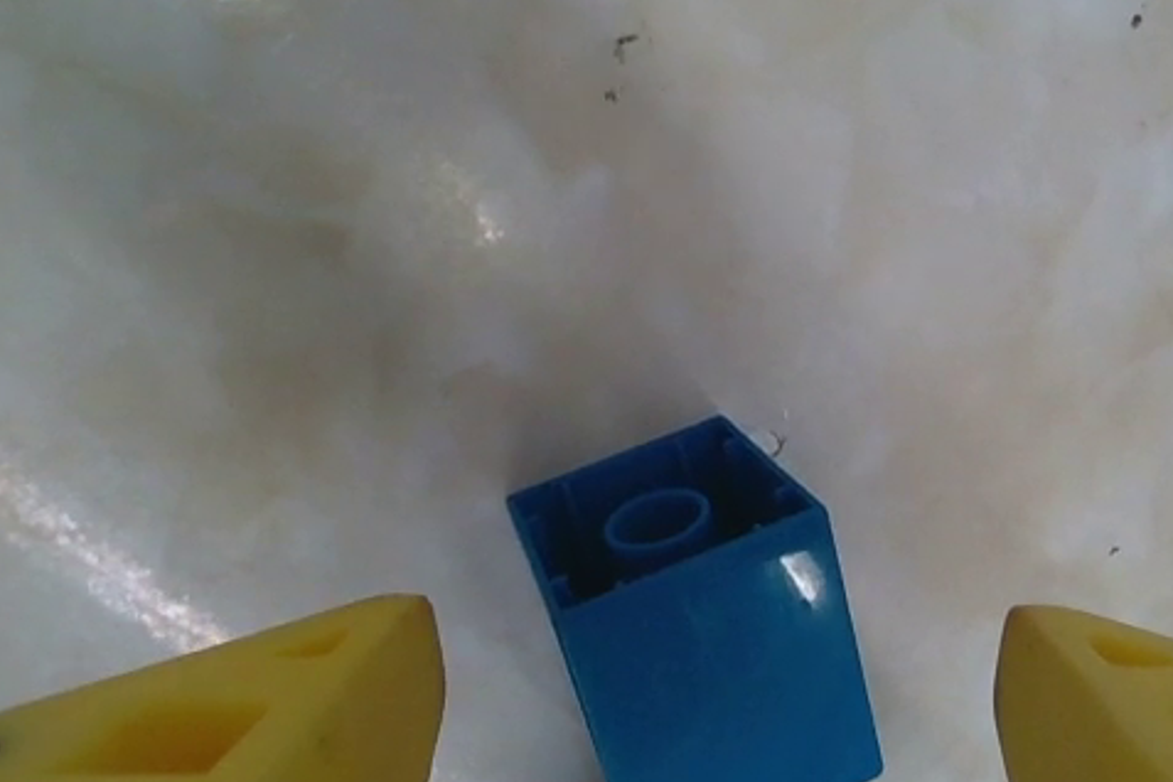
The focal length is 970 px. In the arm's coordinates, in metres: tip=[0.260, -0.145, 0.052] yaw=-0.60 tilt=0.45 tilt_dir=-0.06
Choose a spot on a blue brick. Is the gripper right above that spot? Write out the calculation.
Blue brick: pixel (697, 616)
Going straight down, the gripper lands at: (688, 604)
Error right in the picture ≈ 0.001 m
Error up in the picture ≈ -0.002 m
Picture right, in the arm's axes = (cos(yaw), sin(yaw)) = (cos(-0.60), sin(-0.60)) = (0.825, -0.565)
Picture up, in the arm's axes = (-sin(yaw), cos(yaw)) = (0.565, 0.825)
Move = error right * picture right + error up * picture up = 0.001 * (0.825, -0.565) + (-0.002) * (0.565, 0.825) = (0.000, -0.002) m
Target = tip + move = (0.260, -0.145) + (0.000, -0.002) = (0.260, -0.147) m
Length of the move = sqrt(0.000^2 + (-0.002)^2) = 0.002 m
Lined up (within 0.02 m)? 0.002 < 0.02, so yes
